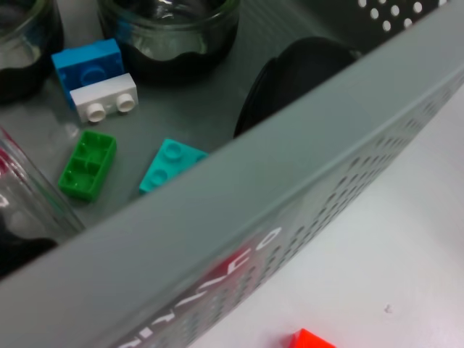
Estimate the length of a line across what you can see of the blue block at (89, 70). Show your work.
Actual size ≈ 3.1 cm
Edges: (61, 82), (121, 59)
Size in pixels = √((121 - 61)² + (82 - 59)²) = 64 px
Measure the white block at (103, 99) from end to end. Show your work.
Actual size ≈ 3.1 cm
Edges: (77, 108), (135, 89)
Size in pixels = √((135 - 77)² + (108 - 89)²) = 61 px
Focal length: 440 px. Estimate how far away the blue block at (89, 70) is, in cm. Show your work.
Depth = focal length × actual size / size in pixels = 440 × 3.1 / 64 = 21.3 cm
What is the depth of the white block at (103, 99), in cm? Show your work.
Depth = focal length × actual size / size in pixels = 440 × 3.1 / 61 = 22.4 cm
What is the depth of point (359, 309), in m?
0.205
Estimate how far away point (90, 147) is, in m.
0.221
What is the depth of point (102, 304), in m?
0.045
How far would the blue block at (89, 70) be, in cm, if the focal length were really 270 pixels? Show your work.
Depth = focal length × actual size / size in pixels = 270 × 3.1 / 64 = 13.1 cm
